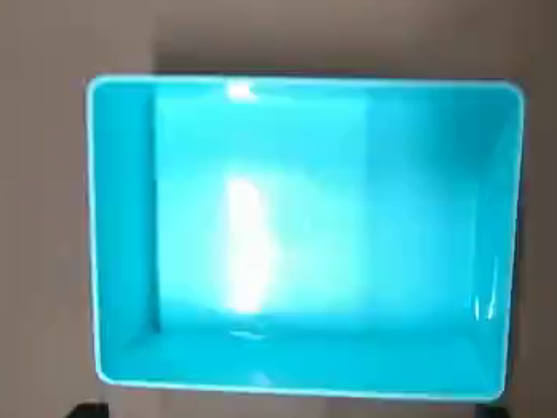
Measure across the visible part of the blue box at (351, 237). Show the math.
Real size ≈ 32.3 cm
Endpoints: (90, 229), (516, 243)
Apparent size = √((516 − 90)² + (243 − 229)²) = 426 px
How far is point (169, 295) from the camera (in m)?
0.583
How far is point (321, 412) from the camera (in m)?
0.592
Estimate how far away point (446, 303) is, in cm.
57.3
